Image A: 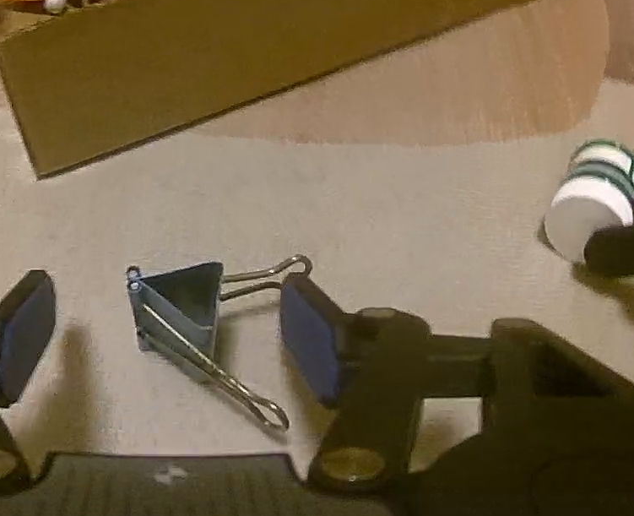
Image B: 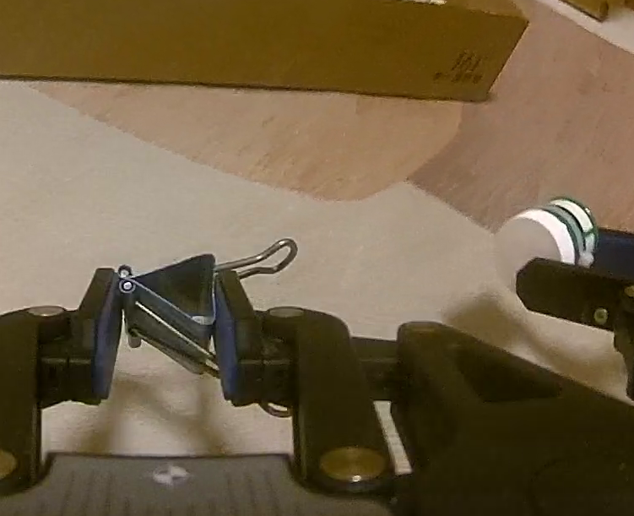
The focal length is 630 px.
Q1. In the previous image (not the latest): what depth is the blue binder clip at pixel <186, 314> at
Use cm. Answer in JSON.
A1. {"estimate_cm": 14.9}

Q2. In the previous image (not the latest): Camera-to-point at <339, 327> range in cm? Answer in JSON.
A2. {"estimate_cm": 11.4}

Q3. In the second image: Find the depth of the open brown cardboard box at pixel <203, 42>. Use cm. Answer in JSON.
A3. {"estimate_cm": 28.2}

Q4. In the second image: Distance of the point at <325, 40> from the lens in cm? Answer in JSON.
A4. {"estimate_cm": 30.2}

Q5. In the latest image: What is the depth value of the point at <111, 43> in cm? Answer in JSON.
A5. {"estimate_cm": 26.6}

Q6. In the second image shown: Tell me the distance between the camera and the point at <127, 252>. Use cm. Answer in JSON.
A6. {"estimate_cm": 24.1}

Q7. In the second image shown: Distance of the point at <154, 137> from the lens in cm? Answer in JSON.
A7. {"estimate_cm": 27.9}

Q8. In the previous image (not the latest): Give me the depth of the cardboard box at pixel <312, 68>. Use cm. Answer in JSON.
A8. {"estimate_cm": 24.2}

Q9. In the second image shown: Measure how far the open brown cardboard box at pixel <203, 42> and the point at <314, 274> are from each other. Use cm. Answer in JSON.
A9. {"estimate_cm": 12.1}

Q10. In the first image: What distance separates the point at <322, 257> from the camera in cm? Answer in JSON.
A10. {"estimate_cm": 20.8}

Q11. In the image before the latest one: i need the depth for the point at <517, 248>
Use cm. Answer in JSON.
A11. {"estimate_cm": 21.7}

